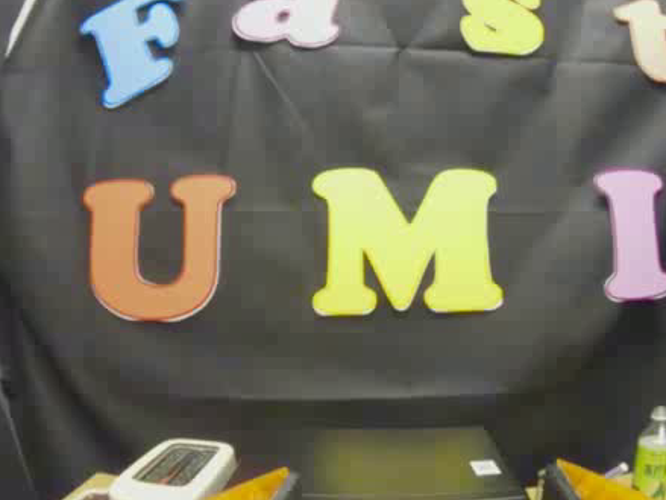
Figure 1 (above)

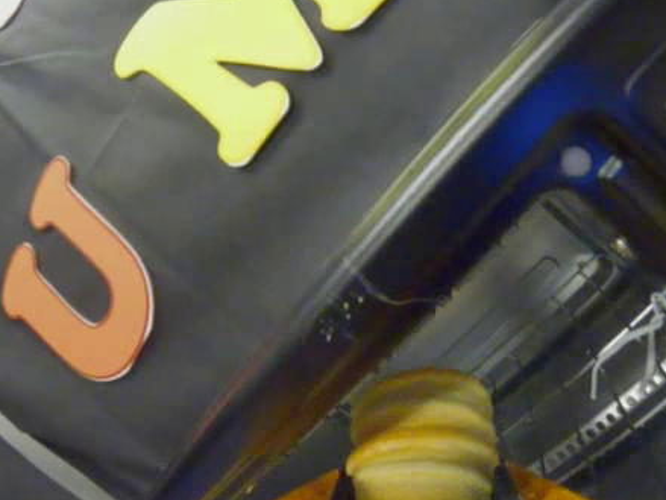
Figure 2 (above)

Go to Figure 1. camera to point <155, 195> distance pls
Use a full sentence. In camera coordinates, point <155, 195> has a depth of 0.958 m.
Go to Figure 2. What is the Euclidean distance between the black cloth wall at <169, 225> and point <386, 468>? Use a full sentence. The black cloth wall at <169, 225> and point <386, 468> sit about 0.527 m from each other.
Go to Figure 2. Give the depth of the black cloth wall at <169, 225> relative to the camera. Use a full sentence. Looking through the camera, the black cloth wall at <169, 225> is about 0.596 m away.
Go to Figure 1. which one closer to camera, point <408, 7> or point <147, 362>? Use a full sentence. Comparing point <408, 7> with point <147, 362>, the nearer to the camera is point <147, 362>.
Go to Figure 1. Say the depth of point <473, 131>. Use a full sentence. Seen from the camera, point <473, 131> lies at a depth of 0.979 m.
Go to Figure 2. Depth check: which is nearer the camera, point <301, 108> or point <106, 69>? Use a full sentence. Of point <301, 108> and point <106, 69>, the lower depth value goes to point <301, 108>.
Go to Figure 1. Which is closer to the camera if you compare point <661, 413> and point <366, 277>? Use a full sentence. Depth-wise, of point <661, 413> and point <366, 277>, the nearer is point <661, 413>.
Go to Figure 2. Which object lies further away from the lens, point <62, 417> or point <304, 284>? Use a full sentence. Checking point <62, 417> against point <304, 284>, the farther from the camera turns out to be point <62, 417>.
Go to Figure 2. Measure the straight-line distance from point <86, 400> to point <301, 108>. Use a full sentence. A string stretched from point <86, 400> to point <301, 108> would measure 0.604 m.
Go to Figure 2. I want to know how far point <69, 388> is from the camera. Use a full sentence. The camera sees point <69, 388> at a depth of 0.712 m.
